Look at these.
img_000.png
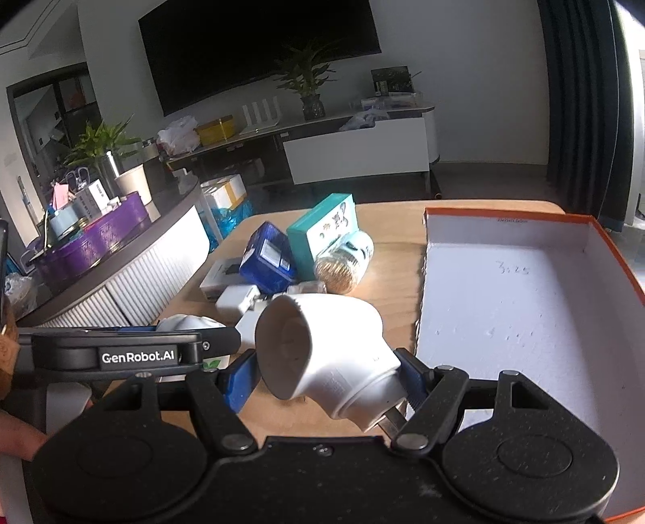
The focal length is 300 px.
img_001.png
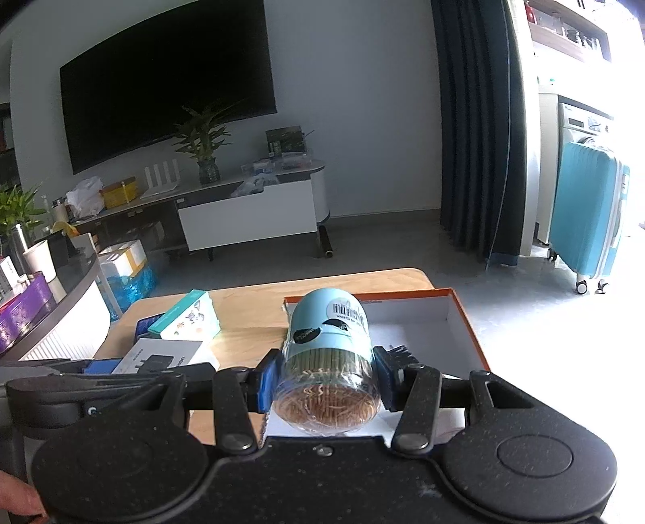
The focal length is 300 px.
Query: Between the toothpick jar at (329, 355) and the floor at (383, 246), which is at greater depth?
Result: For the toothpick jar at (329, 355) versus the floor at (383, 246), the deeper object is the floor.
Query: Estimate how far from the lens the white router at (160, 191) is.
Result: The white router at (160, 191) has a depth from the camera of 1.368 metres.
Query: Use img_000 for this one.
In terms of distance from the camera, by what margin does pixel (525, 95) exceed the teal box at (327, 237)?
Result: Pixel (525, 95) sits deeper in the scene than the teal box at (327, 237), by 0.698 metres.
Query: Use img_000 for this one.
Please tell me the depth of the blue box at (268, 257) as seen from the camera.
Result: The distance between the lens and the blue box at (268, 257) is 0.308 metres.
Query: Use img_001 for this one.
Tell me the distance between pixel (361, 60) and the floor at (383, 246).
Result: The distance of pixel (361, 60) from the floor at (383, 246) is about 0.986 metres.
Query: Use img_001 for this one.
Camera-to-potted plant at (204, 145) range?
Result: The potted plant at (204, 145) is at a depth of 1.229 metres.
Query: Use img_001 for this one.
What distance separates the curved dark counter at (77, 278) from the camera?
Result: Along the camera's viewing axis, the curved dark counter at (77, 278) is 0.540 metres out.
